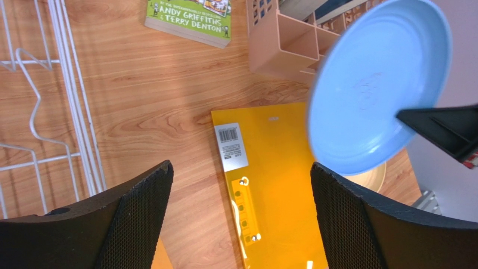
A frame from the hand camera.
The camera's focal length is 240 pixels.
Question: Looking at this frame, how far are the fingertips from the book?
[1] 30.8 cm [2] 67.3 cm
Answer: 1

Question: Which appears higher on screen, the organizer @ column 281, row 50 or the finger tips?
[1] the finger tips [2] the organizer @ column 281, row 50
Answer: 2

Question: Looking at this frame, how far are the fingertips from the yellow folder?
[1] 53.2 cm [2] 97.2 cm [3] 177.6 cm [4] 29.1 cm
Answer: 4

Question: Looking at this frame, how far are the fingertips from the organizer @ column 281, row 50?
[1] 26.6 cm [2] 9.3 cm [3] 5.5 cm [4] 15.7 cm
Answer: 1

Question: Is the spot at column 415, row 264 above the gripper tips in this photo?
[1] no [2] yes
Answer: 1

